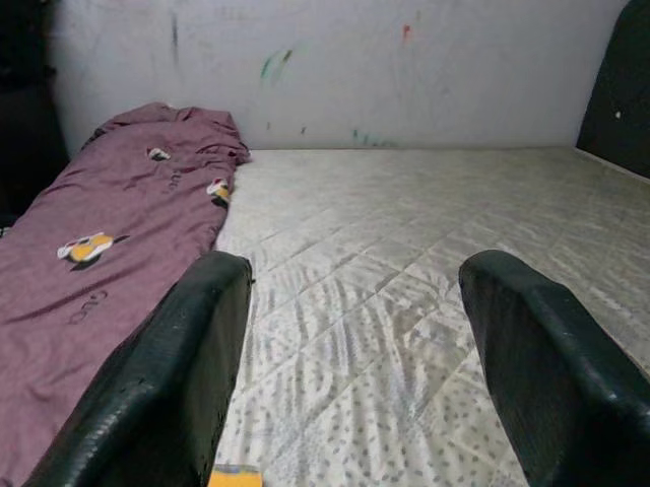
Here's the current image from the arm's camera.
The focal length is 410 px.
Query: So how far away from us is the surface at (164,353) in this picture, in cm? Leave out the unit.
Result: 6.0
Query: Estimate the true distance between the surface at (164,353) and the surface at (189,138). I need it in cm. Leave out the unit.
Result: 122.7
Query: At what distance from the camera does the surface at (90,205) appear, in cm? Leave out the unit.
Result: 90.8
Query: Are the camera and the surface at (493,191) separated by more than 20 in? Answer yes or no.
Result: Yes
